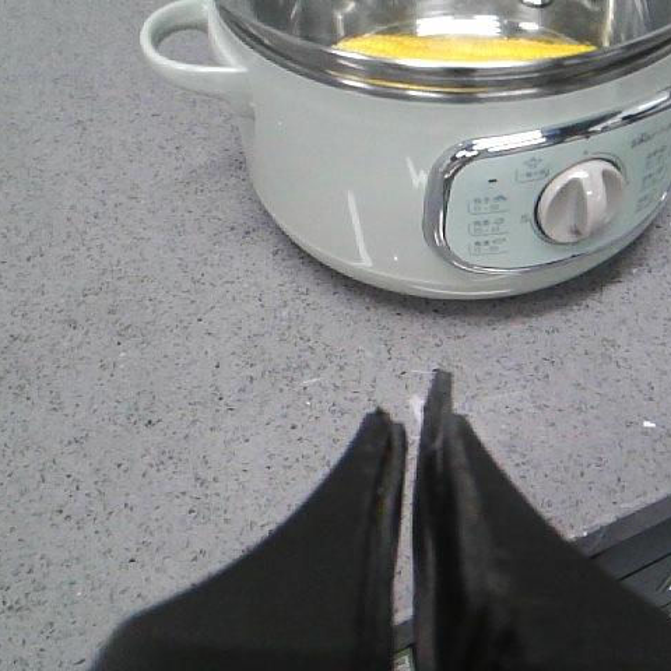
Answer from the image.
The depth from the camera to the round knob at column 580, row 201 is 27.8 centimeters.
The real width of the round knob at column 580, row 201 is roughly 3.9 centimeters.
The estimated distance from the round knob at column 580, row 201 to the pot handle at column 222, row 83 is 15.9 centimeters.
